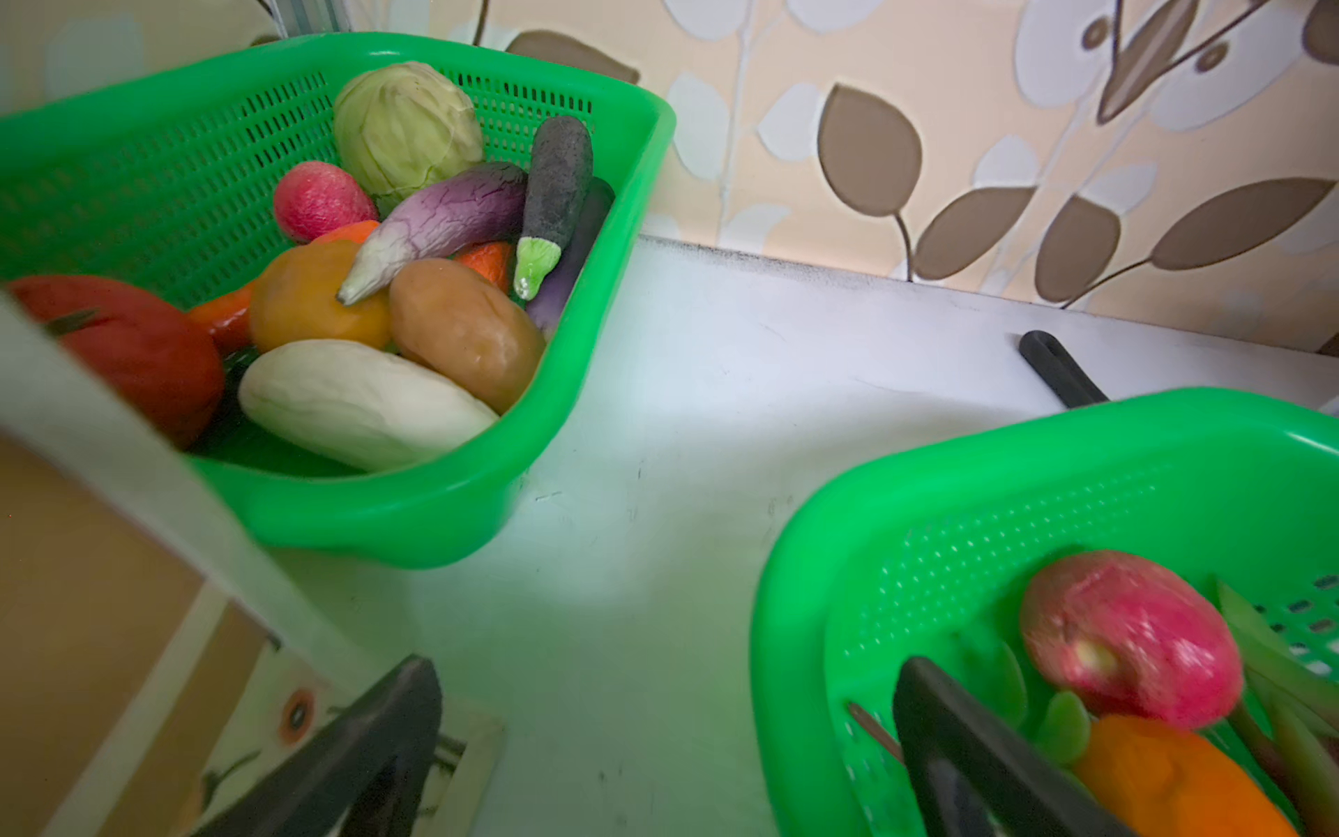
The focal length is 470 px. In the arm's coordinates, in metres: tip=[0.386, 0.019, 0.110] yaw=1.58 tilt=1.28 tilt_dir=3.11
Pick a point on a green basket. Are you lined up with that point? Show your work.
Green basket: at (141, 169)
Spot straight below the gripper: (624, 792)
Gap right in the image ≈ -0.256 m
Gap up in the image ≈ 0.213 m
Image right, in the arm's axes = (cos(yaw), sin(yaw)) = (cos(1.58), sin(1.58)) = (-0.009, 1.000)
Image up, in the arm's axes = (-sin(yaw), cos(yaw)) = (-1.000, -0.009)
Move = gap right * image right + gap up * image up = -0.256 * (-0.009, 1.000) + 0.213 * (-1.000, -0.009) = (-0.211, -0.258) m
Goal = tip + move = (0.386, 0.019) + (-0.211, -0.258) = (0.175, -0.239) m
Length of the move = sqrt((-0.211)^2 + (-0.258)^2) = 0.333 m
Lined up (within 0.02 m)? 0.333 >= 0.02, so no
